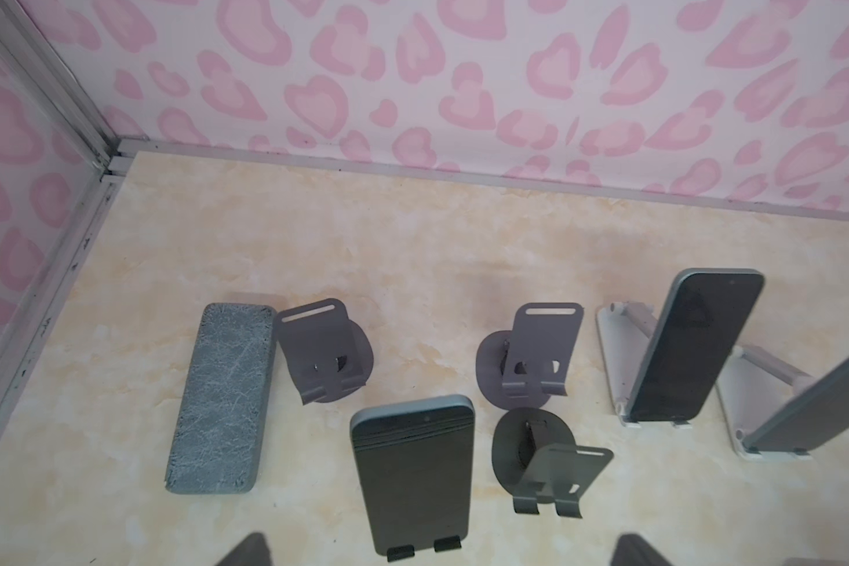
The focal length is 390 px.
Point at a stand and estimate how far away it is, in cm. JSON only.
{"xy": [545, 471], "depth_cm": 30.1}
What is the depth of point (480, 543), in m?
0.34
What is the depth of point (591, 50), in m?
0.40
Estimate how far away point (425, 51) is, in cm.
40.4
